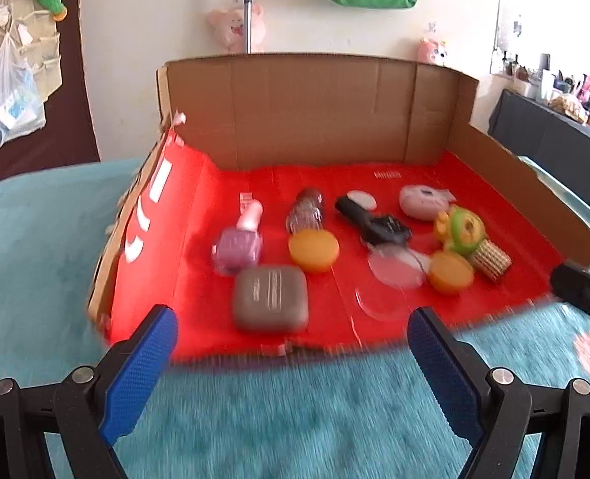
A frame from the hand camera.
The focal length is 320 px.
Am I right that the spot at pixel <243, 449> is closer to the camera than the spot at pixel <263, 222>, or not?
Yes

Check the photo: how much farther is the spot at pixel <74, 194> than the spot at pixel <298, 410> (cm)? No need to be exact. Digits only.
17

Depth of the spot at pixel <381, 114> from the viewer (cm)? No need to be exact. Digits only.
34

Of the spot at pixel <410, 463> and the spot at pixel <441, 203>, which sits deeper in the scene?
spot at pixel <441, 203>

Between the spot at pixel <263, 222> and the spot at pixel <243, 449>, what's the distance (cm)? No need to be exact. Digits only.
19

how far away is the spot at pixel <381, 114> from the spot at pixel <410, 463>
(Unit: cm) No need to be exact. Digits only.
35

